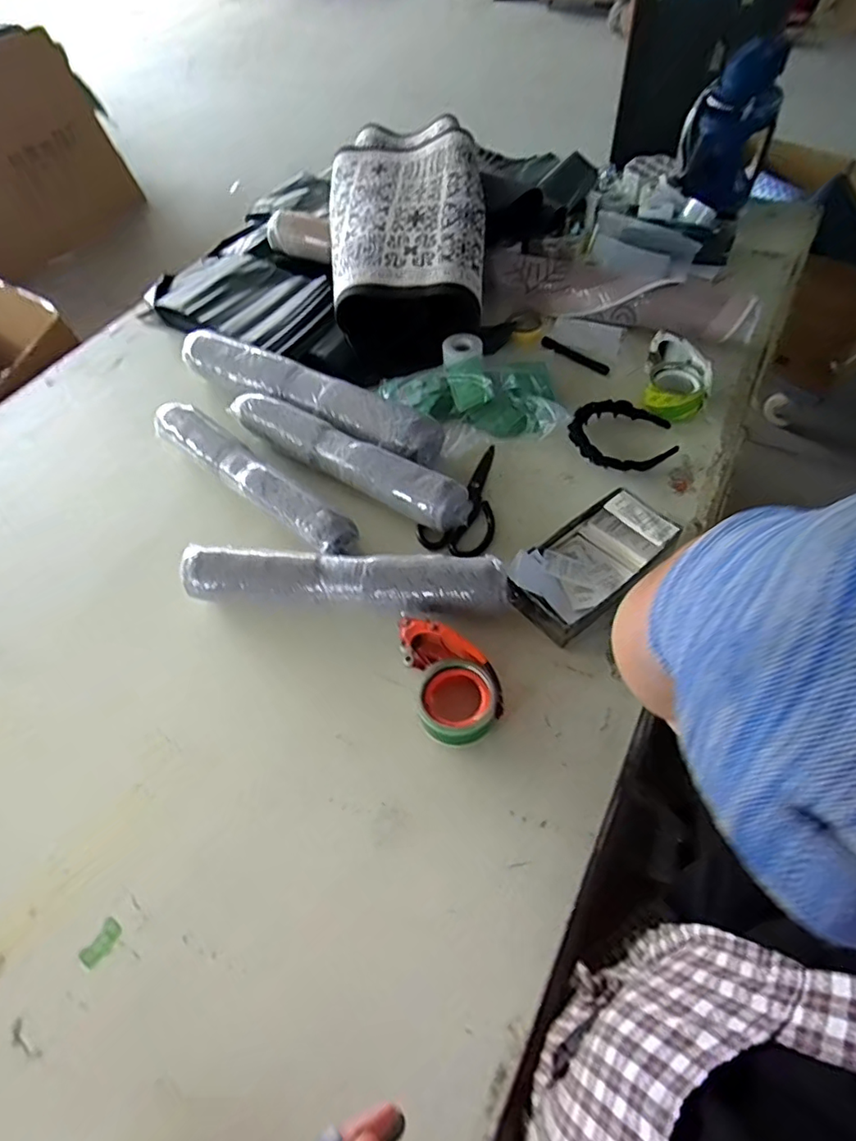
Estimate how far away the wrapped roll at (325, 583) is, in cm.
70.4
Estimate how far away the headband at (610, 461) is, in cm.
83.5
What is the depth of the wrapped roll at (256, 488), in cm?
81.1
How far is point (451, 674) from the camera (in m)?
0.626
